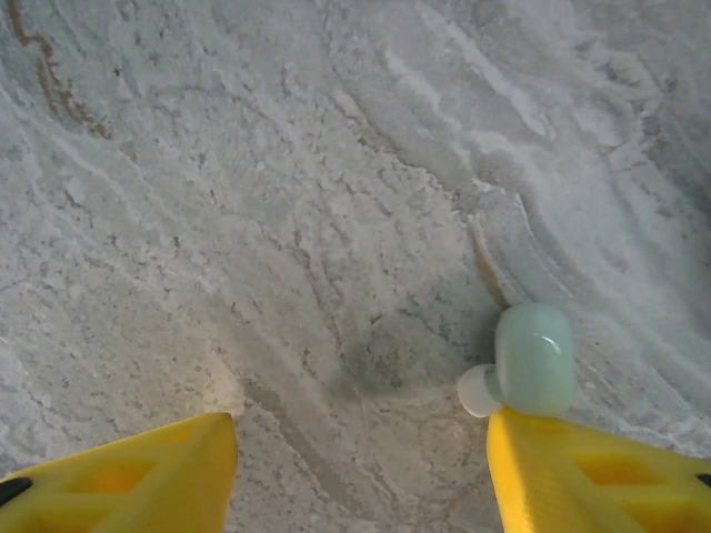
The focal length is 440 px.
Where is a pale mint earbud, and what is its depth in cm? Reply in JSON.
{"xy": [531, 376], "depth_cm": 8.6}
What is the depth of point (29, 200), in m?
0.091
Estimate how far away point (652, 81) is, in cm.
7.7
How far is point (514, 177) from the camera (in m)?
0.083
